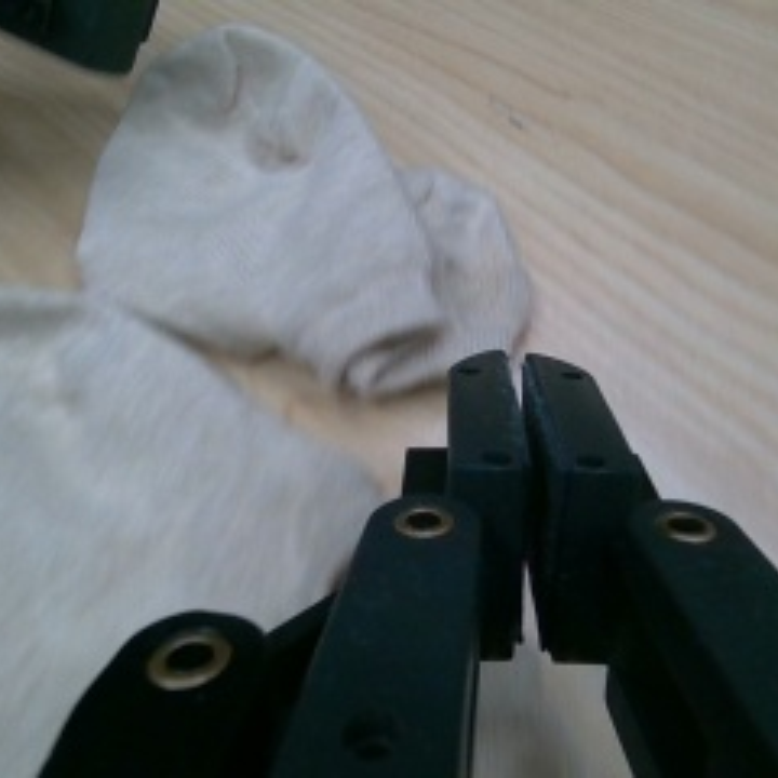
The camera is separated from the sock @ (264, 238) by 16.9 centimeters.
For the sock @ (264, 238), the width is 6.2 centimeters.
